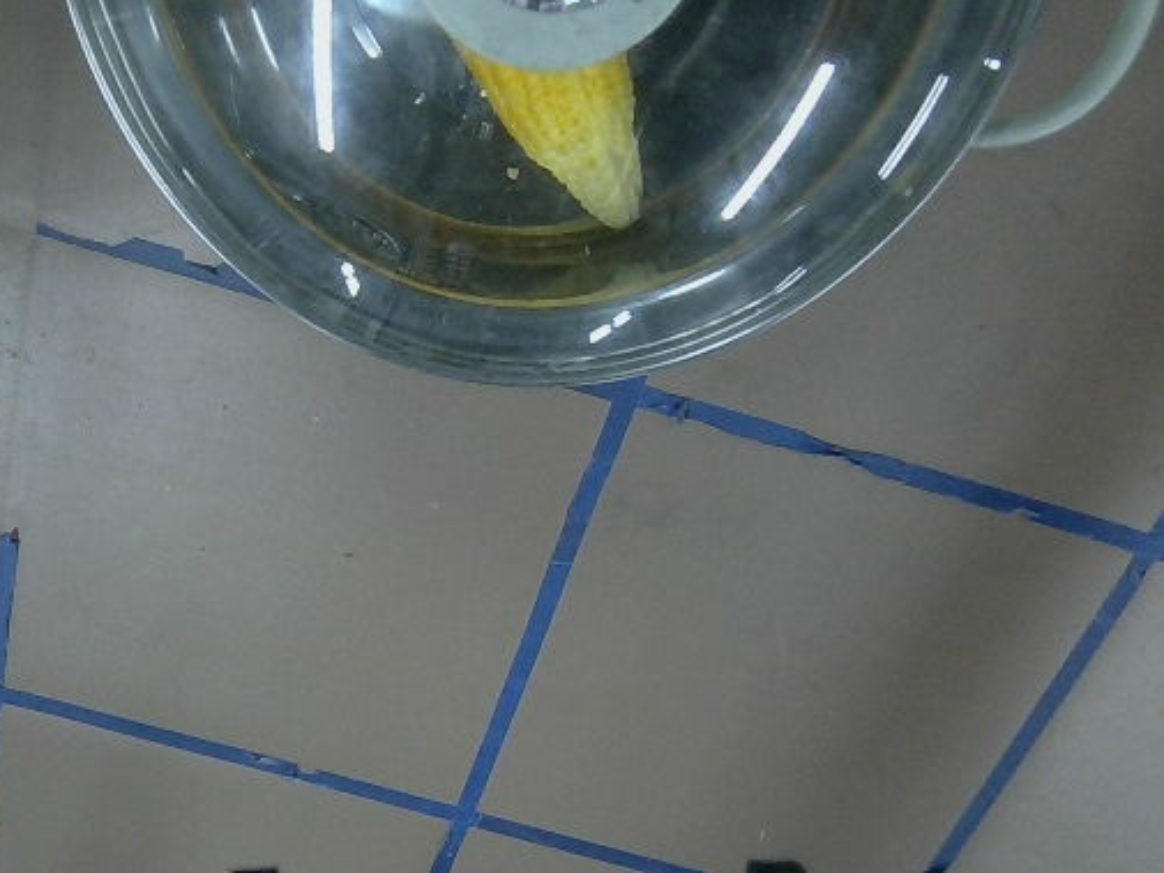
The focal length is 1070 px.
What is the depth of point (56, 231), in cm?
42.8
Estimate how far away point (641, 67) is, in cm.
35.5
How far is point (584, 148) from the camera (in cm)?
27.3
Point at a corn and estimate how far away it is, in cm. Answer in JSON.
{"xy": [568, 118], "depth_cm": 25.9}
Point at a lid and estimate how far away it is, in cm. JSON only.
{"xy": [342, 125], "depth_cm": 36.0}
